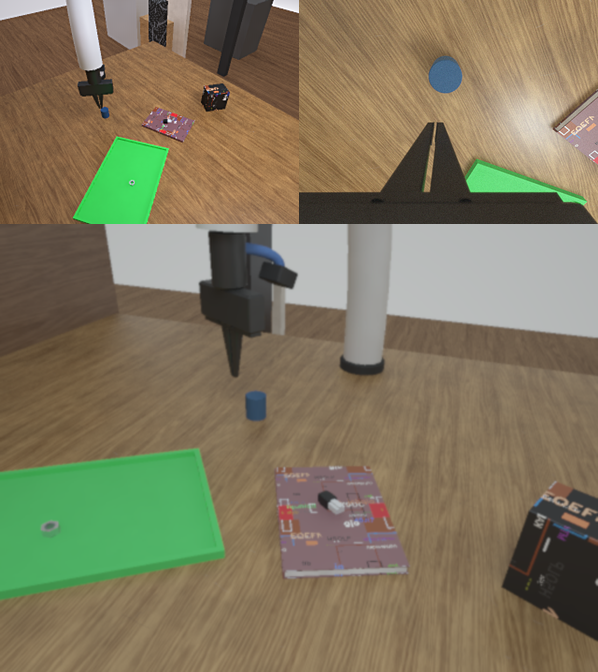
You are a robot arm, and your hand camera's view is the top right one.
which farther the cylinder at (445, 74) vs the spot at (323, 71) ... spot at (323, 71)
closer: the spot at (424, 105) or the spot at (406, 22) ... spot at (406, 22)
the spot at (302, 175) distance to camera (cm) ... 25.5
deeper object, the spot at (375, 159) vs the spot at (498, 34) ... spot at (375, 159)
